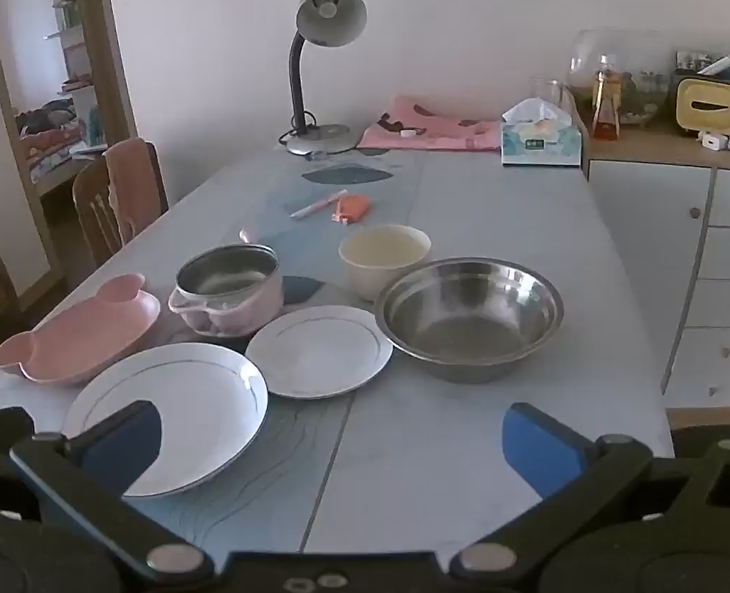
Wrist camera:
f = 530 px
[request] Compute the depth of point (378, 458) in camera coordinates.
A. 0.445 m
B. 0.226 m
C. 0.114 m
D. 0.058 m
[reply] A. 0.445 m
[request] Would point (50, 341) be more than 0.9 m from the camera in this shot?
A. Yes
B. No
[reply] B. No
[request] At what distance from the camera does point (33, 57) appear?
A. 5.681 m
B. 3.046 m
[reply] B. 3.046 m
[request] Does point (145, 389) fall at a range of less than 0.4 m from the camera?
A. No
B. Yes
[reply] A. No
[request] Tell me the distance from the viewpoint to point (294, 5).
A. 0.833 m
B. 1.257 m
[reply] B. 1.257 m
